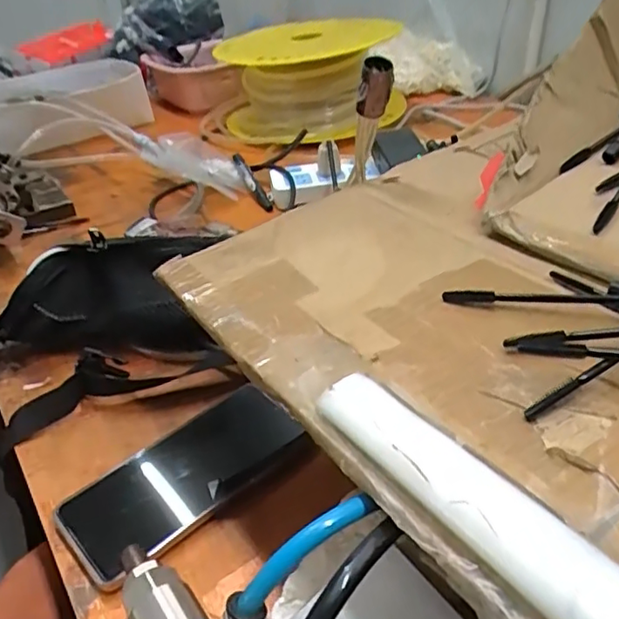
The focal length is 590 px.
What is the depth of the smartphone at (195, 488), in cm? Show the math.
Opposite edges: (74, 556), (275, 404)
Actual span across the line of sight ≈ 16.9 cm
Span in the image = sqrt((275 - 74)^2 + (556 - 404)^2) = 252 px
Distance from the camera = focal length * actual span / span in the image = 590 * 16.9 / 252 = 39.6 cm
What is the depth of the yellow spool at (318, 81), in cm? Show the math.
Opposite edges: (213, 48), (396, 35)
Actual span across the line of sight ≈ 29.1 cm
Span in the image = sqrt((396 - 213)^2 + (48 - 35)^2) = 183 px
Distance from the camera = focal length * actual span / span in the image = 590 * 29.1 / 183 = 93.8 cm
